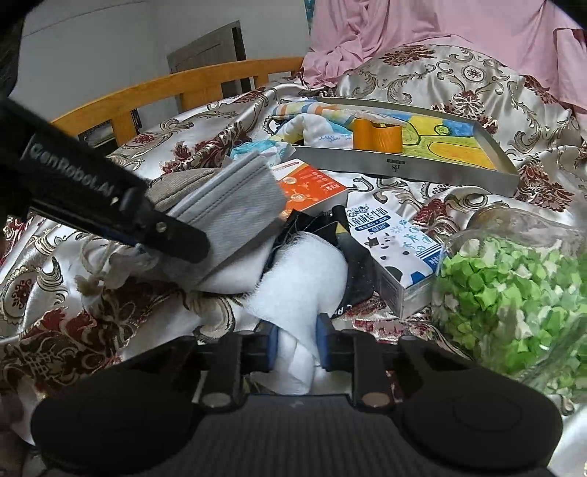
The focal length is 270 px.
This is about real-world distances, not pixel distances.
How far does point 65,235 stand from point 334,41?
1.198 meters

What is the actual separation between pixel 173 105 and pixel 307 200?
2.461 metres

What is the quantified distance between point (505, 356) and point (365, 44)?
1.110m

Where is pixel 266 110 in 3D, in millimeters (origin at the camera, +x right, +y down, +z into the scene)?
(-53, -250, 425)

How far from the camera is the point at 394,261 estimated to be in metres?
0.188

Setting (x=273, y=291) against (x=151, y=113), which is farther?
(x=151, y=113)

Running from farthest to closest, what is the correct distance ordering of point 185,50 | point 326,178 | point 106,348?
point 185,50
point 326,178
point 106,348

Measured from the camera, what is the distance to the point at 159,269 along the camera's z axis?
0.152m

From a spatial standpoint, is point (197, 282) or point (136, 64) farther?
point (136, 64)

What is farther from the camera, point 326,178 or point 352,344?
point 326,178

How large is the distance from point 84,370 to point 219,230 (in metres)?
0.149

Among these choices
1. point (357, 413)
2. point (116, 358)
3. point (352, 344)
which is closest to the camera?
point (357, 413)

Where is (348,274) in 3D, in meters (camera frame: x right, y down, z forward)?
(0.035, 0.014, 0.187)

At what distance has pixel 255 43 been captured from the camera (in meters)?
1.217

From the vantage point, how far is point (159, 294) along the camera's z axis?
0.581ft

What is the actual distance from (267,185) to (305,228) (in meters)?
0.044

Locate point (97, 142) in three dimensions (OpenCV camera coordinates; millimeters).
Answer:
(-1476, -824, 1483)

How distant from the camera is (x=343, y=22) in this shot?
837mm

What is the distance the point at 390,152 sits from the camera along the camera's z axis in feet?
1.141

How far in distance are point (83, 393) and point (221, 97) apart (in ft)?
2.506

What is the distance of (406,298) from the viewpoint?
0.173 meters

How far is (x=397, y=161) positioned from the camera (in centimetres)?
32.0

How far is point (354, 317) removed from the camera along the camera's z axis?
0.584 feet
